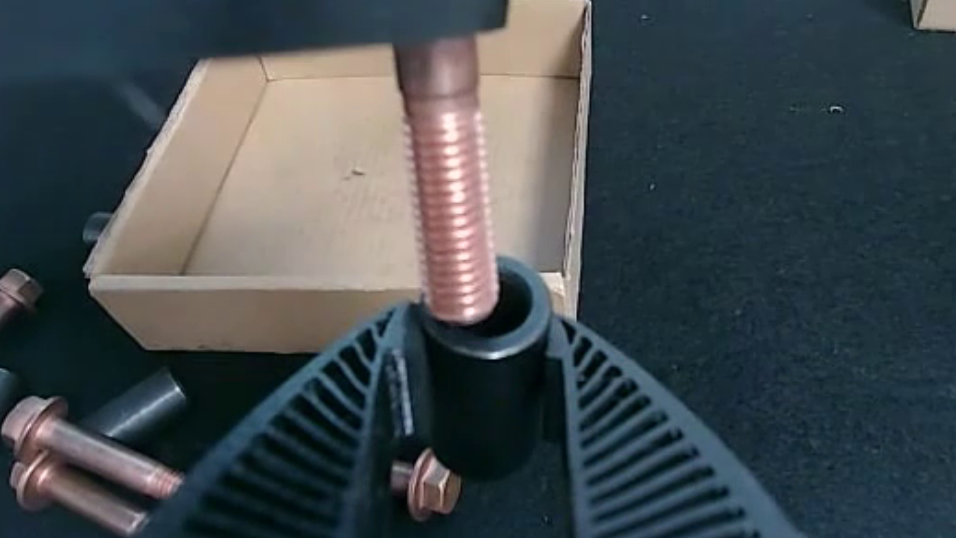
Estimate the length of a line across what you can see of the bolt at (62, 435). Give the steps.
Physical span ≈ 4.4 cm
Edges: (5, 420), (155, 461)
Span in the image = √((155 - 5)² + (461 - 420)²) = 156 px
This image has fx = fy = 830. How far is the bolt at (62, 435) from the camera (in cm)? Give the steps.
Distance from the camera = focal length × physical span / span in the image = 830 × 4.4 / 156 = 23.4 cm
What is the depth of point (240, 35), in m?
0.062
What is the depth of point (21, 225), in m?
0.340
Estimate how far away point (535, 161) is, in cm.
33.8
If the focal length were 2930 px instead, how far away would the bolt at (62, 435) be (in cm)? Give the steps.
Distance from the camera = focal length × physical span / span in the image = 2930 × 4.4 / 156 = 82.6 cm
